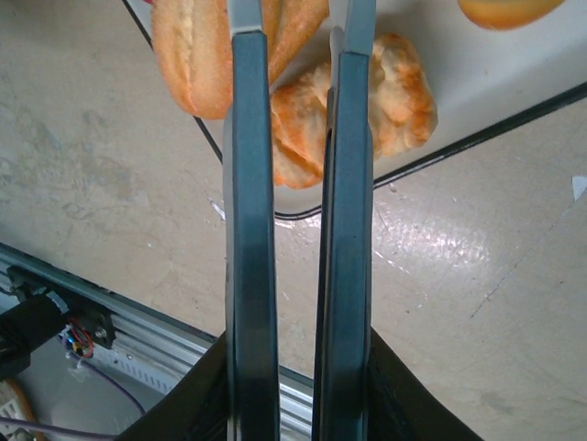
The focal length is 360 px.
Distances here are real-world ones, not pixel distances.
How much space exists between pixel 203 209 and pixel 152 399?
13.93 inches

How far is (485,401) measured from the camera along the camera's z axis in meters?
0.27

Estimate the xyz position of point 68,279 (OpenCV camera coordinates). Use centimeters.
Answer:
(-30.1, 8.2, 47.6)

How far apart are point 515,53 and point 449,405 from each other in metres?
0.26

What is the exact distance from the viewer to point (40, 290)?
1.603ft

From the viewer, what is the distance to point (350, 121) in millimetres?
78

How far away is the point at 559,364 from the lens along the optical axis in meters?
0.23

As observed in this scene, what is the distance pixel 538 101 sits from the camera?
17.9 centimetres

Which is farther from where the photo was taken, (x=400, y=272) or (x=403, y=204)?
(x=400, y=272)

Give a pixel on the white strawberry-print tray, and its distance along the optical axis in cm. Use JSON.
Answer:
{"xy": [495, 73], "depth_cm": 18.3}

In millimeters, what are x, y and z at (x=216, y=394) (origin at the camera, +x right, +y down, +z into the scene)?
(-14, 32, 65)

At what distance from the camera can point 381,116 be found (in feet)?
0.58

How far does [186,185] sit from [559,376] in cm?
31.0

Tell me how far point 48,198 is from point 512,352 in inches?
18.91

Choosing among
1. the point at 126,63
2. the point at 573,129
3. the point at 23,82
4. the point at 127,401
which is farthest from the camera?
the point at 127,401

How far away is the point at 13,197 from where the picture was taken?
0.45 meters

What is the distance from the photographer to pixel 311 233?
275 mm

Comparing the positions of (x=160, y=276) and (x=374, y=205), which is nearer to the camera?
(x=374, y=205)
